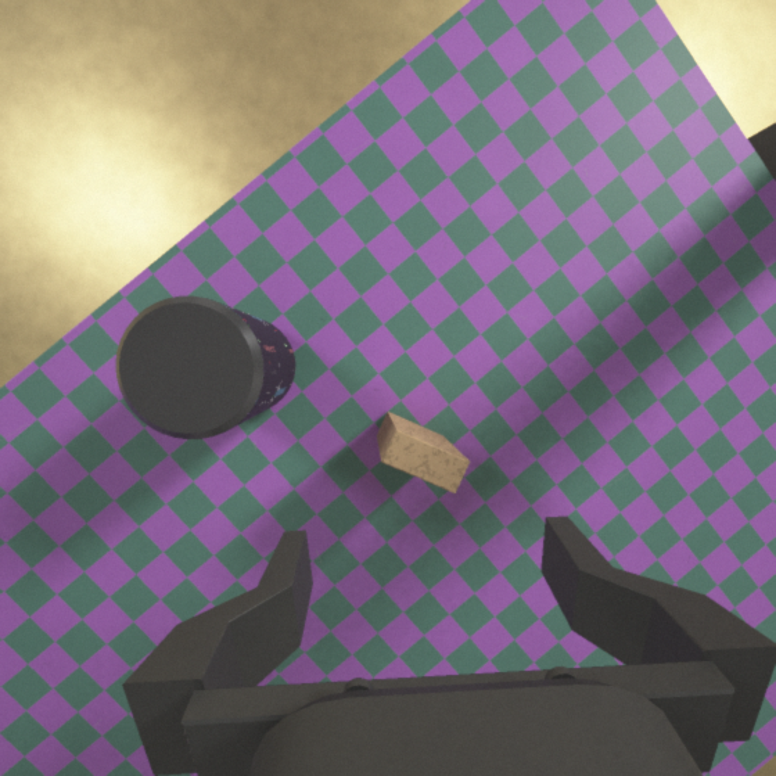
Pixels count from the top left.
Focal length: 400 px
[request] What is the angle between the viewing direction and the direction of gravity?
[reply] About 6 degrees.
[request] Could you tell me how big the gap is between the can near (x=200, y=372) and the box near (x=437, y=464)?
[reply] About 0.077 m.
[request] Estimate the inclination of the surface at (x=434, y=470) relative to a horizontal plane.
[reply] About 0 degrees.
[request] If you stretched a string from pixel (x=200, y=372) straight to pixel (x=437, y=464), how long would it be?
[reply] About 0.142 m.
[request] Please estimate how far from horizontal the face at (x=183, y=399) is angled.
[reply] About 0 degrees.
